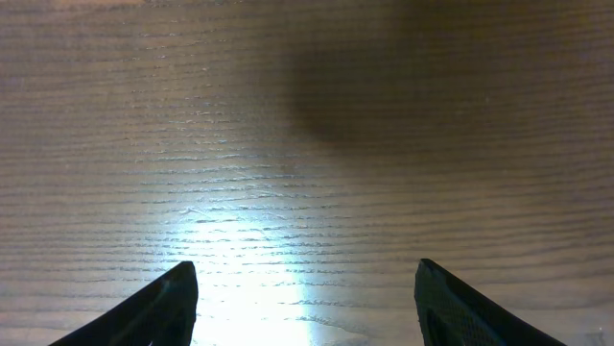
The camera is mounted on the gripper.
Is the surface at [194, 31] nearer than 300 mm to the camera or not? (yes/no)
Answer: Yes
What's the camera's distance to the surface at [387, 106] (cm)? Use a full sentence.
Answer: The estimated depth of the surface at [387, 106] from the camera is 15.8 cm.
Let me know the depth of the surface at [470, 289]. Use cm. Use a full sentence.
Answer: The depth of the surface at [470, 289] is 7.3 cm.
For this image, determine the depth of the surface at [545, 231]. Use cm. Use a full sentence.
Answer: Looking through the camera, the surface at [545, 231] is about 16.7 cm away.
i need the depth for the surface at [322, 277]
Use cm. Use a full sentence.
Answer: The surface at [322, 277] appears at a camera distance of 16.9 cm.
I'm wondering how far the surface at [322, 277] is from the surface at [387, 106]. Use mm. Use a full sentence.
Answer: Taking depth into account, the surface at [387, 106] and the surface at [322, 277] are 97 mm apart.
